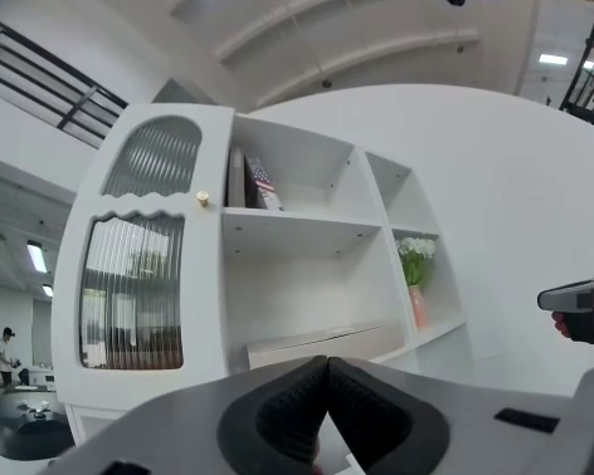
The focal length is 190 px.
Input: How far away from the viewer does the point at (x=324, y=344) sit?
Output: 29.1 cm
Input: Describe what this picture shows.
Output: A wide-angle view shows a white cabinet with a ribbed glass door and open shelves holding books and a vase of flowers, with a black gripper at the bottom and a railing and ceiling lights in the background.
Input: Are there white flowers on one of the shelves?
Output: Yes, white flowers with green leaves stand on a shelf at the right side of the cabinet.
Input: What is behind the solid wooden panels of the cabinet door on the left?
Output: The cabinet door's panels are not solid wood; they are ribbed, see-through glass.
